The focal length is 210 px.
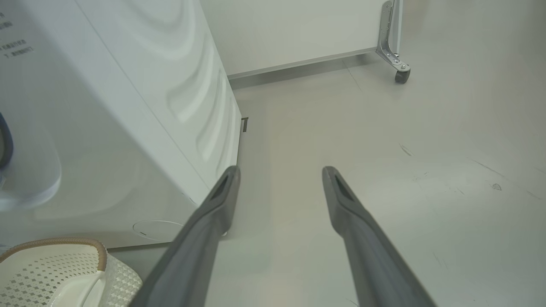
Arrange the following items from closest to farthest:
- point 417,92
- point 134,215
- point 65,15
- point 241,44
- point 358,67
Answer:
point 65,15, point 134,215, point 417,92, point 241,44, point 358,67

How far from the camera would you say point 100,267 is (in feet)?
1.109

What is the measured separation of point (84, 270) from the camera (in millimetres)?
468

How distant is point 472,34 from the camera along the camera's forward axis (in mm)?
1013

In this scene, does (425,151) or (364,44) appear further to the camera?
(364,44)

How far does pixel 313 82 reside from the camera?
96.6 centimetres

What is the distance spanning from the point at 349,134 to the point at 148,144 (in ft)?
1.910

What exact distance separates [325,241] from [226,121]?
428 mm

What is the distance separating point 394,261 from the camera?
63mm

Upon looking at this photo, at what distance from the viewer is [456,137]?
0.583 m

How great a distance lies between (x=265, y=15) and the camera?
801 mm

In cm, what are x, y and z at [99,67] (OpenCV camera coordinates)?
(-18.0, -10.8, 21.0)

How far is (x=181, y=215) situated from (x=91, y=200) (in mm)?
142

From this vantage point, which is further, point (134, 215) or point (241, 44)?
point (241, 44)

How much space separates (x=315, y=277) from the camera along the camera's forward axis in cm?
41.8

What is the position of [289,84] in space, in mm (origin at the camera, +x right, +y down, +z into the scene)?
(79, -412, 998)

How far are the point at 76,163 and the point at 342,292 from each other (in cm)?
47.3
